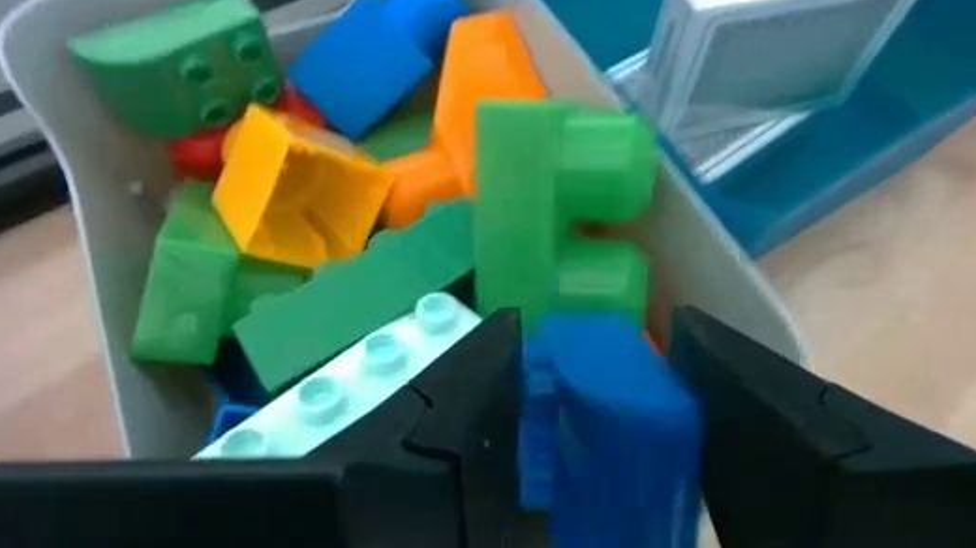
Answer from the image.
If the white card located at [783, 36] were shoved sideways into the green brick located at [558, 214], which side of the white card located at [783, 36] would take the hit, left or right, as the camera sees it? left
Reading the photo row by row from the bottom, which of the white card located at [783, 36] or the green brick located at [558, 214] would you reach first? the green brick
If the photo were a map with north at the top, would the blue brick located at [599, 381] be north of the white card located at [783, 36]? no
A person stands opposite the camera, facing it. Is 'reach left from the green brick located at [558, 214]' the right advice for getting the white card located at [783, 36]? yes
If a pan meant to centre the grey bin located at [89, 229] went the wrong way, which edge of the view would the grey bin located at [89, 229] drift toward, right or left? left
